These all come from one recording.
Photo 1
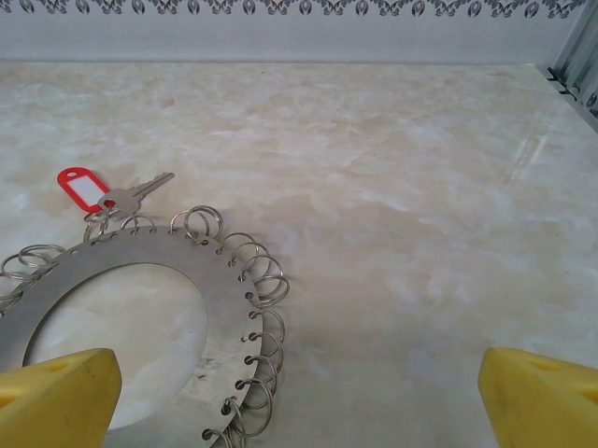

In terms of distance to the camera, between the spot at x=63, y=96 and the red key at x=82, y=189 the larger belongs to the spot at x=63, y=96.
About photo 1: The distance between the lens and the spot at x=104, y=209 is 0.24 meters.
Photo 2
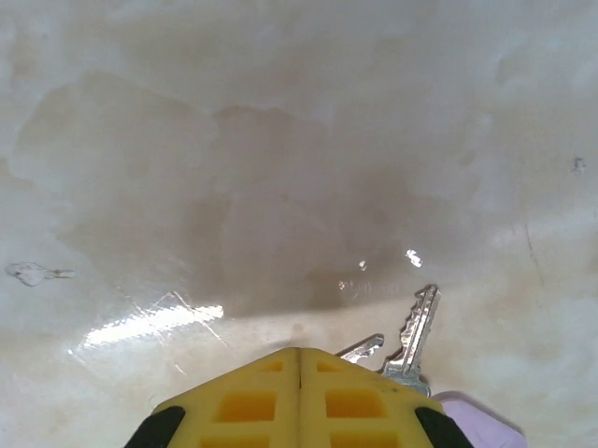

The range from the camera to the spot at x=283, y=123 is 0.09 meters.
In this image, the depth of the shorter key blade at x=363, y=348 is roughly 0.12 meters.
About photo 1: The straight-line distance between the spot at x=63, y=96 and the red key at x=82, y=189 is 0.16 meters.
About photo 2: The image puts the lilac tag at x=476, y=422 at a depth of 0.13 meters.
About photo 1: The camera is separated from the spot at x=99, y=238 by 0.22 meters.
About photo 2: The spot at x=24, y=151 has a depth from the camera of 0.09 meters.
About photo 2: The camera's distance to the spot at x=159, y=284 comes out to 0.10 meters.
